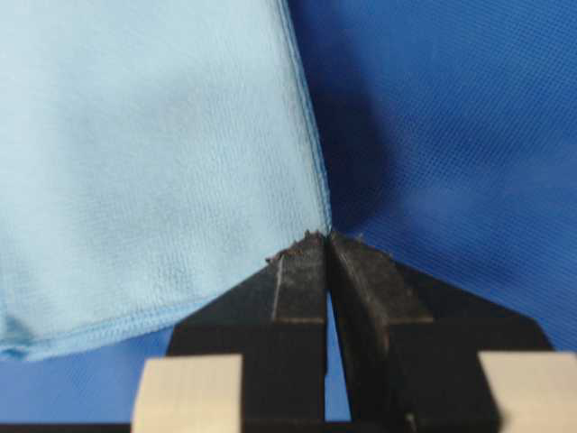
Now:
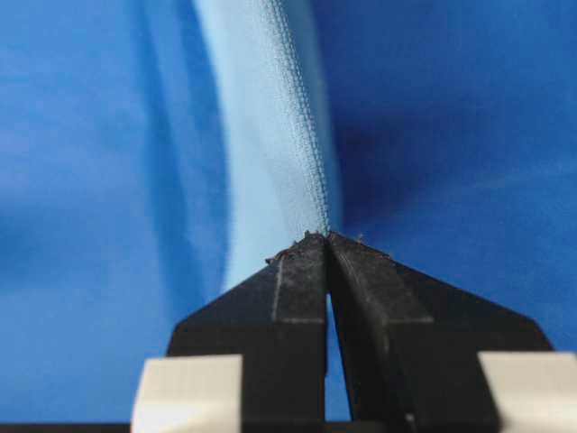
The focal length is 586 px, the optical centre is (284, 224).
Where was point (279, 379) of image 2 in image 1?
on the gripper
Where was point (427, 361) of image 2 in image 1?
on the gripper
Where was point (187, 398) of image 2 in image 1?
on the gripper
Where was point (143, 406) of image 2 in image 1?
on the gripper
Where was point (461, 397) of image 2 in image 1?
on the gripper
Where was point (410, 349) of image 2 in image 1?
on the gripper
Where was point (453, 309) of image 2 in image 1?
on the gripper
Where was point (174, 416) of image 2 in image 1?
on the gripper
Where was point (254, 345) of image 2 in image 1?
on the gripper
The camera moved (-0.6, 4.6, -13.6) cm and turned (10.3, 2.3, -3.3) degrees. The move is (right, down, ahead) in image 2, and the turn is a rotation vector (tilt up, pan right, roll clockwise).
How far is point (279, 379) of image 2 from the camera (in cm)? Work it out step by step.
In image 1: it moves with the camera, so can't triangulate
Depth ≈ 7.3 cm
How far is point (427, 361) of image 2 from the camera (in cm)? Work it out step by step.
In image 1: it moves with the camera, so can't triangulate
Depth ≈ 7.6 cm
